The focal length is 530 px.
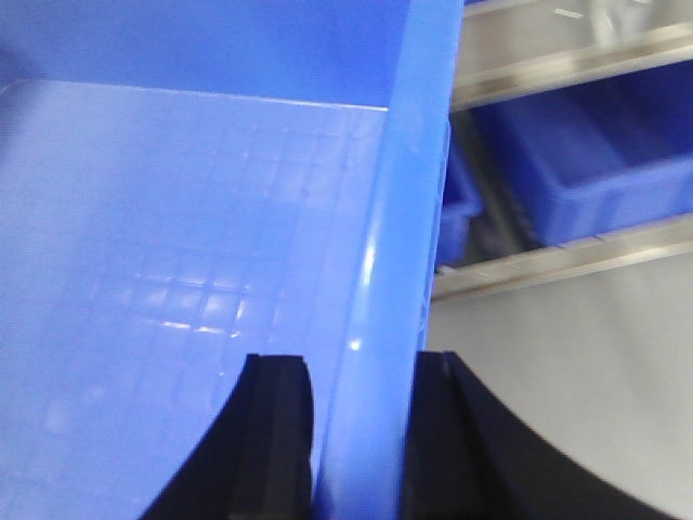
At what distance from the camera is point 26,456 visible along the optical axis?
26.4 cm

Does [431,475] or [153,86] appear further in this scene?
[153,86]

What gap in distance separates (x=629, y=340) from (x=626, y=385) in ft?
0.279

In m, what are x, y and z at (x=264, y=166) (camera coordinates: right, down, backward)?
(-0.048, -0.046, -0.317)

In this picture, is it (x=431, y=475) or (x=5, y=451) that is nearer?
(x=431, y=475)

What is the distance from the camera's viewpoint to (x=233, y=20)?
30.8cm

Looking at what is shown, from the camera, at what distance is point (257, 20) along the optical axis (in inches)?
12.01

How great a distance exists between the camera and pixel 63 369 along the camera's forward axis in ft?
0.924

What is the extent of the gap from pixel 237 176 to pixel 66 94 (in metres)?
0.148

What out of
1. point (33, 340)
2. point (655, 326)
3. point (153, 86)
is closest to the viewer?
point (33, 340)

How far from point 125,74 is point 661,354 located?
1.035 metres

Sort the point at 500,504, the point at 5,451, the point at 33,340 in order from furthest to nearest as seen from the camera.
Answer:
the point at 33,340, the point at 5,451, the point at 500,504

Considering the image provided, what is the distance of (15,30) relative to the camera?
0.328 m

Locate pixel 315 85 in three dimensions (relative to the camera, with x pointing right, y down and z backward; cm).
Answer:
(-1.8, -9.8, -33.1)

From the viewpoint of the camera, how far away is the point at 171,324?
29.0 cm

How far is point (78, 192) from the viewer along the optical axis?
330 millimetres

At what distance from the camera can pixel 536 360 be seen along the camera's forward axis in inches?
42.14

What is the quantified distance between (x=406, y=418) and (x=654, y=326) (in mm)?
1083

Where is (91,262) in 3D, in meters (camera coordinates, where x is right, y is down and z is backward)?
(-0.144, 0.011, -0.304)

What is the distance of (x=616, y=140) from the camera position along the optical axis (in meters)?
1.063

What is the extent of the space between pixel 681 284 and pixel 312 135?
36.06 inches

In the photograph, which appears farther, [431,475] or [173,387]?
[173,387]

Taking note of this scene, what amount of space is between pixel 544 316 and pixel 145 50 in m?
0.986
